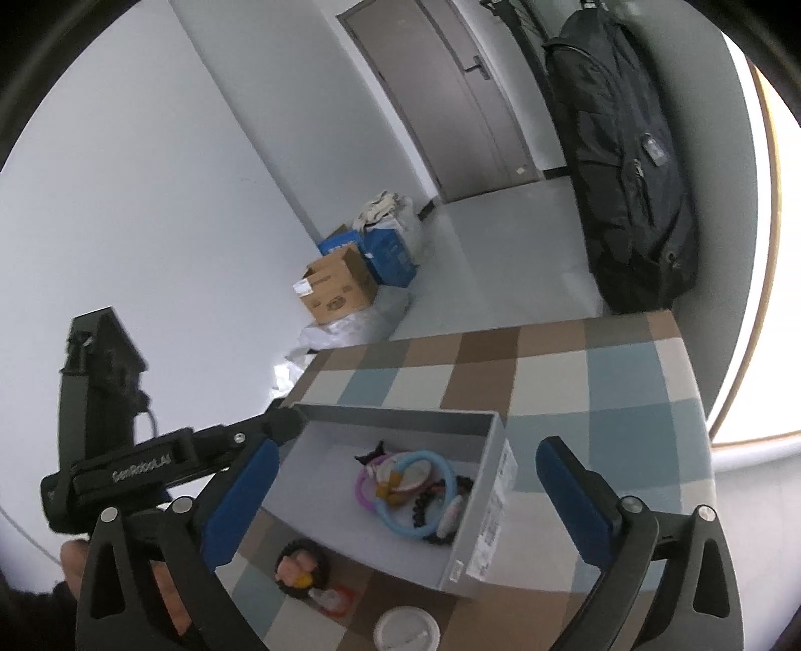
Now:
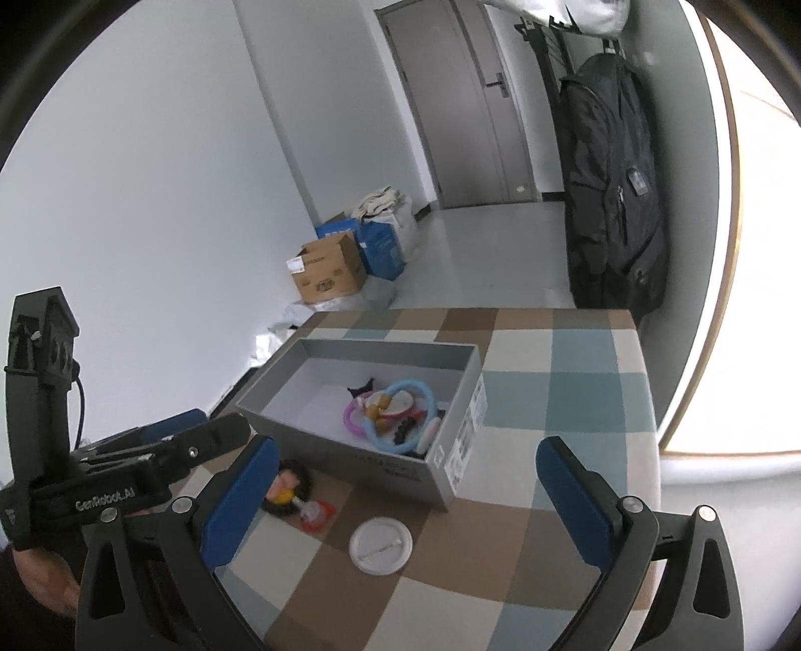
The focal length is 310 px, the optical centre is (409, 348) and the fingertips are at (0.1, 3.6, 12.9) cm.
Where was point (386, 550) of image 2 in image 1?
[412, 642]
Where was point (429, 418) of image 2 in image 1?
[449, 498]
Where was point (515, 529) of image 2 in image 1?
[552, 616]
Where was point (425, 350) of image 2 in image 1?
[437, 417]
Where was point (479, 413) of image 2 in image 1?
[507, 482]
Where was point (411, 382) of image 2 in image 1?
[425, 454]
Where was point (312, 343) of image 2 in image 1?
[310, 408]
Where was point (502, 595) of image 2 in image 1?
out of view
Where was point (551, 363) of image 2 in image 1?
[589, 398]
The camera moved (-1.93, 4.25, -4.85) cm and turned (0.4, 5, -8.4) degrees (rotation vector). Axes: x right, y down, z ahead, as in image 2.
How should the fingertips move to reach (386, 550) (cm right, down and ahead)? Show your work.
Match in image 1: (412, 642)
Lens distortion: too large to triangulate
Estimated depth ≈ 16.6 cm
Right of the camera ≈ -1.4 cm
Down from the camera ≈ 12.9 cm
Offset = (right, down, depth) - fingertips = (-1.4, 12.9, 16.6) - (0.1, 3.6, 12.9) = (-1.5, 9.3, 3.7) cm
Between the fingers? no
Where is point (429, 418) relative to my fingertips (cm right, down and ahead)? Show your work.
Match in image 1: (449, 498)
Lens distortion: too large to triangulate
Estimated depth ≈ 21.7 cm
Right of the camera ≈ 1.5 cm
Down from the camera ≈ 5.1 cm
Offset = (right, down, depth) - fingertips = (1.5, 5.1, 21.7) - (0.1, 3.6, 12.9) = (1.4, 1.5, 8.8) cm
Between the fingers? no
